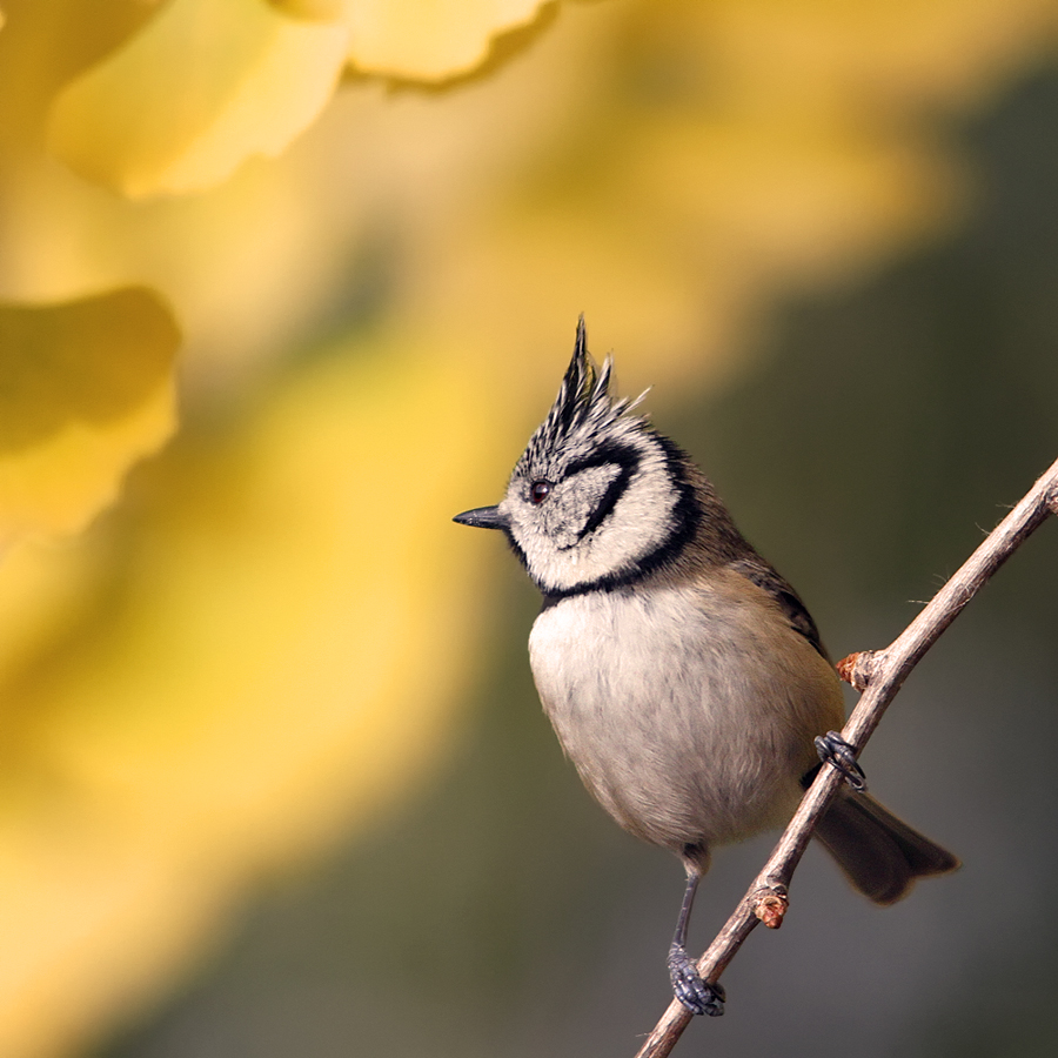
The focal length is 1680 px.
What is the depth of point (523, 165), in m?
0.35
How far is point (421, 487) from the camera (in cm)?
35.1
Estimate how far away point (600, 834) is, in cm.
35.4
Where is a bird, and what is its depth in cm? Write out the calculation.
Pixel: (680, 654)
Edge pixels: (548, 414), (877, 903)
Apparent size = sqrt((877 - 548)^2 + (903 - 414)^2) = 589 px
Actual size ≈ 10.0 cm
Distance from the camera = focal length * actual size / apparent size = 1680 * 10.0 / 589 = 28.5 cm
